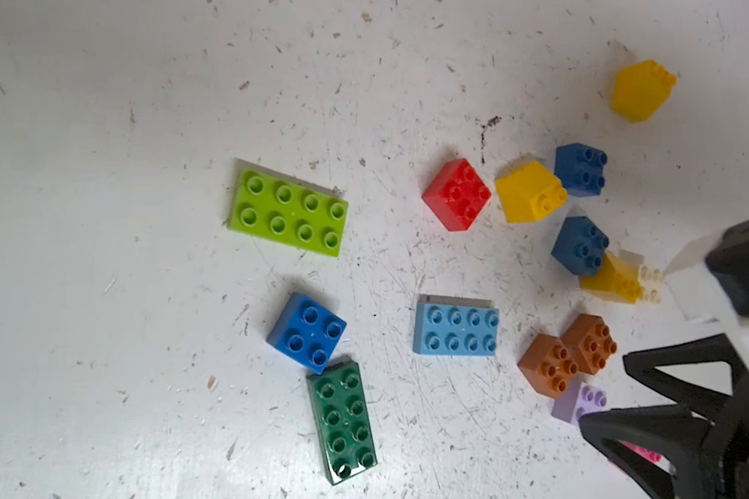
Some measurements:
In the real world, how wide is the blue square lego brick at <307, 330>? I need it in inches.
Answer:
1.4 in.
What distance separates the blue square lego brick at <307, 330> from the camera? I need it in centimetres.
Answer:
26.8 cm.
